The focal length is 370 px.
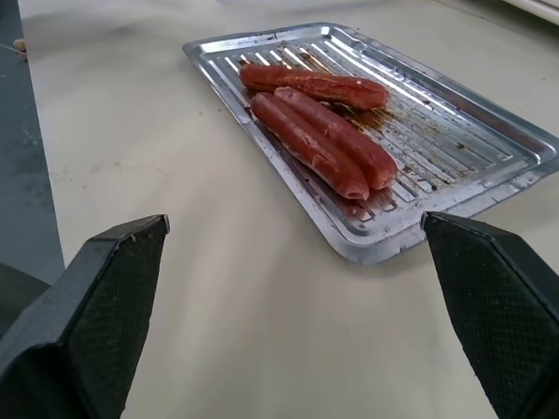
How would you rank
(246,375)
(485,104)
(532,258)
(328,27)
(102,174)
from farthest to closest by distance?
(328,27) > (485,104) > (102,174) > (246,375) > (532,258)

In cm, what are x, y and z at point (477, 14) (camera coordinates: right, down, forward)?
(20.5, -20.2, 37.4)

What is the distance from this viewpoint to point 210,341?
4.97 inches

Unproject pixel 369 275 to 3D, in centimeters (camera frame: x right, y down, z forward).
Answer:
(3.6, 2.6, 14.5)

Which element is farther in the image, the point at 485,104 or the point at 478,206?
the point at 485,104

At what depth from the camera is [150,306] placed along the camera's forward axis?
0.280ft

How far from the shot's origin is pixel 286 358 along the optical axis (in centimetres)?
12.2

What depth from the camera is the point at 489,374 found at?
7.2 centimetres

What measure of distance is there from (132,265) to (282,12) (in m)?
0.36

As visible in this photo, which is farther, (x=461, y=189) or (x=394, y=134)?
(x=394, y=134)

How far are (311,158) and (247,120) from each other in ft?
0.18

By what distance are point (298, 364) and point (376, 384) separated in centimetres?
2.5

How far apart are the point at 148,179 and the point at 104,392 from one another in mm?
139

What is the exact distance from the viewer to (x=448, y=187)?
178mm

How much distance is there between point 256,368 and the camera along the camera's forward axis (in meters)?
0.12

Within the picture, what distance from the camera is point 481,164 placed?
188 mm

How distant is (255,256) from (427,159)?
0.11 meters

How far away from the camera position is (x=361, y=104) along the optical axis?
222 millimetres

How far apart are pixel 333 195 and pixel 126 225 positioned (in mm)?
110

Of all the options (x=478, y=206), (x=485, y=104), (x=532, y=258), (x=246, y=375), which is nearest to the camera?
(x=532, y=258)

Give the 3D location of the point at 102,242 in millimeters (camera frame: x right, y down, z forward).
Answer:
(-34, 6, 71)

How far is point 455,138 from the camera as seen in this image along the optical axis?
206 millimetres

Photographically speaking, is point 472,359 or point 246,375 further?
point 246,375
